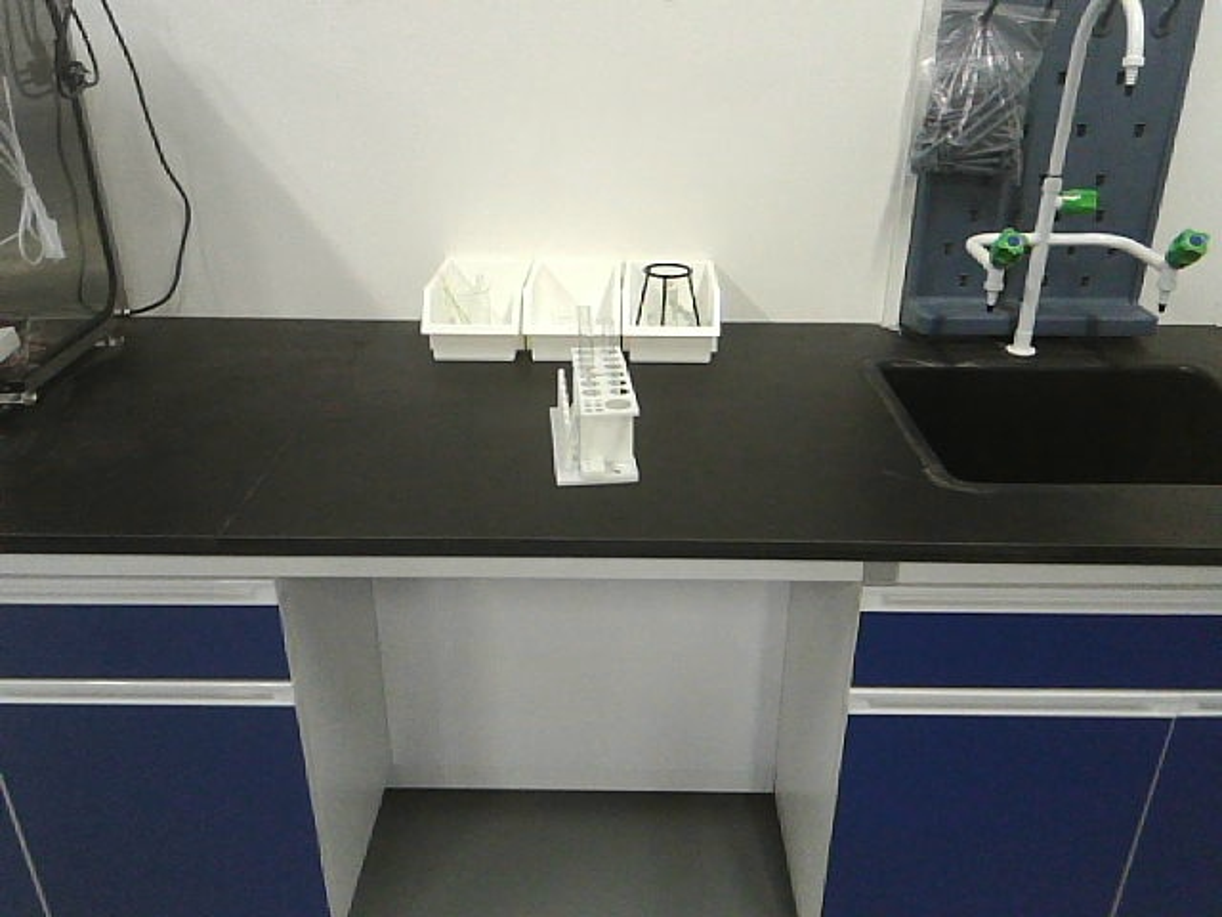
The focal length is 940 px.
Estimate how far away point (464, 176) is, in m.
1.61
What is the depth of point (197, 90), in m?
1.56
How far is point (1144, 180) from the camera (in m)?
1.53
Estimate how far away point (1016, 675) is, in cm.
112.5
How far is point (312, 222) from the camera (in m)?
1.65
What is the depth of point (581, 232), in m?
1.63
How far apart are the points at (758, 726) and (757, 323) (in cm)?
70.4
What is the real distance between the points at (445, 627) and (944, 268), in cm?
104.5
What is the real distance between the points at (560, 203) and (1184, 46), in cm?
100.1
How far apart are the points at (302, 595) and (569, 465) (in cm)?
36.6
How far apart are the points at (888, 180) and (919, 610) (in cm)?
82.1
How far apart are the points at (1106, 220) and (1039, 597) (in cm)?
80.9
